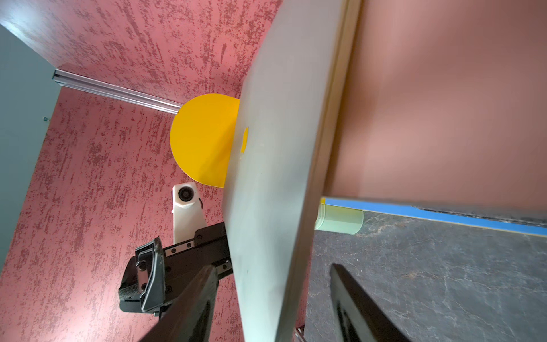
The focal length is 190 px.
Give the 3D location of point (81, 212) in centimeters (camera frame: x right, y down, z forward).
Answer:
(-58.7, 13.1, 59.6)

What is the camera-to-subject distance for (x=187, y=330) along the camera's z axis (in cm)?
7.1

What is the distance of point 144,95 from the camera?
65.8 centimetres

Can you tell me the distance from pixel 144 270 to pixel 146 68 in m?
0.487

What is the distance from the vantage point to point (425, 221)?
0.409 metres

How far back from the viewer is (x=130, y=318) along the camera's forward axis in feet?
2.005

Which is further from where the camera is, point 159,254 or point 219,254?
point 219,254

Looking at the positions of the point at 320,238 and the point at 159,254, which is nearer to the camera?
the point at 159,254

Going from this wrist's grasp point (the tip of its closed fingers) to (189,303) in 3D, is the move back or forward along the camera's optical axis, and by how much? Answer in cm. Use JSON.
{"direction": "back", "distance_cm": 2.4}

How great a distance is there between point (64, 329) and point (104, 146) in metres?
0.513

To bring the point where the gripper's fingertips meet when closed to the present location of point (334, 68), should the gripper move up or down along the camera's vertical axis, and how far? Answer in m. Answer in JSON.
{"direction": "up", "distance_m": 0.088}

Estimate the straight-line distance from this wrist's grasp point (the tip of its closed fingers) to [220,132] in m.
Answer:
0.379

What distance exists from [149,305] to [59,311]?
0.657 m

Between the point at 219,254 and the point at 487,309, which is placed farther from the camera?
the point at 487,309

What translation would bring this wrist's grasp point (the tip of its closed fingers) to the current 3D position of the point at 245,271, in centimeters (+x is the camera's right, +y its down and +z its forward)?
(-1.7, 1.5, 3.4)

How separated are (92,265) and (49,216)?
0.183 metres

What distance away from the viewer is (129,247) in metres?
0.627

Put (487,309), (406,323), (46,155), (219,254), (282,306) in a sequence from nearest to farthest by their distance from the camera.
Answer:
(282,306), (219,254), (487,309), (406,323), (46,155)

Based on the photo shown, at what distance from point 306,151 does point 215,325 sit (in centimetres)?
83.1

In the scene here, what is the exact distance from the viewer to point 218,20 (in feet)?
1.078

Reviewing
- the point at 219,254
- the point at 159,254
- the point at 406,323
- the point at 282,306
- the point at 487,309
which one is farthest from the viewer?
the point at 406,323

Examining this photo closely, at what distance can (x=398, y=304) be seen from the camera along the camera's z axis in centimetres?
43.1

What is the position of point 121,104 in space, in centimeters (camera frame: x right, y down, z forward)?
(-51.3, -20.2, 65.9)

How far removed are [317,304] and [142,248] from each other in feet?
2.243

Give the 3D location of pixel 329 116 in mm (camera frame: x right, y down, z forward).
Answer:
(25, -19, 80)

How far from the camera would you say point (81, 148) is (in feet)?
2.003

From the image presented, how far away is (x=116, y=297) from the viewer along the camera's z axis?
0.603 m
